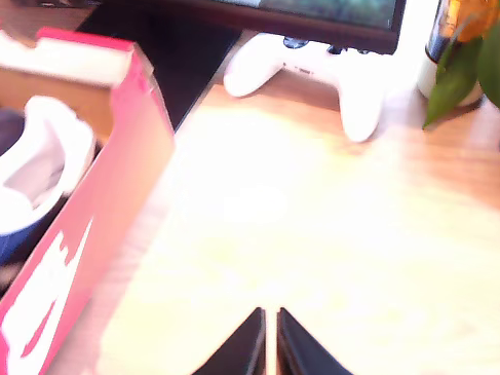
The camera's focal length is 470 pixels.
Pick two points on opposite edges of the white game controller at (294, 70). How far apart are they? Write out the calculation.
Actual size: about 14.9 cm
Edges: (239, 49), (382, 104)
Size in the image = sqrt((382 - 239)^2 + (104 - 49)^2) = 153 px
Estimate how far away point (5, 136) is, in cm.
39.1
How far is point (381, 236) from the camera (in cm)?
37.0
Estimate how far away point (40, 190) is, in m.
0.35
